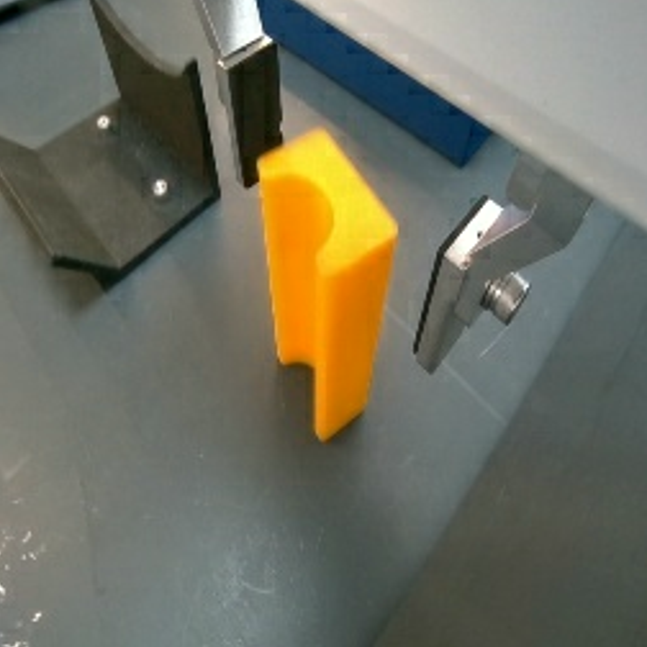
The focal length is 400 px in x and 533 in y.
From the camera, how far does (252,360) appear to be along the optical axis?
0.223 m

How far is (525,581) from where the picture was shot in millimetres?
143

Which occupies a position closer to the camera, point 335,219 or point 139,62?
point 335,219

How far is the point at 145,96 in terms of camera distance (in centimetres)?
27.2

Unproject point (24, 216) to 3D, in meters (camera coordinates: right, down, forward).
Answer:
(-0.165, -0.044, 0.217)

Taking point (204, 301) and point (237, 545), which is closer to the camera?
point (237, 545)

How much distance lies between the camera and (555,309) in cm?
24.3

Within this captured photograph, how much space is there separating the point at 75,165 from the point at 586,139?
31.2cm

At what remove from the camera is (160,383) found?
21.6 cm

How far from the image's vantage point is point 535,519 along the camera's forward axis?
0.157m

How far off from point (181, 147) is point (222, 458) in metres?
0.163

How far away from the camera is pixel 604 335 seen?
205mm

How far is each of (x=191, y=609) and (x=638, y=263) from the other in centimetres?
27.1

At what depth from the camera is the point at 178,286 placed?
24.4cm

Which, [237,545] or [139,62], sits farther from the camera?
[139,62]

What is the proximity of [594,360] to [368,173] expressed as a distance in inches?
6.59

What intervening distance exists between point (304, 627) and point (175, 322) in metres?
0.140

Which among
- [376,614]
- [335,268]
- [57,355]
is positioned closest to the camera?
[335,268]

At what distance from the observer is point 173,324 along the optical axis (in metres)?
0.232

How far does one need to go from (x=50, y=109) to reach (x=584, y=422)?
39.7cm

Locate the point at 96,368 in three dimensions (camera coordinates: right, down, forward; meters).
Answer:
(-0.126, 0.019, 0.219)

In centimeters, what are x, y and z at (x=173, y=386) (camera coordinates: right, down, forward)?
(-8.1, 2.6, 21.5)

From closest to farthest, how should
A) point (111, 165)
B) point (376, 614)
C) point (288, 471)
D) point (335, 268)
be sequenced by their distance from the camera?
1. point (335, 268)
2. point (376, 614)
3. point (288, 471)
4. point (111, 165)
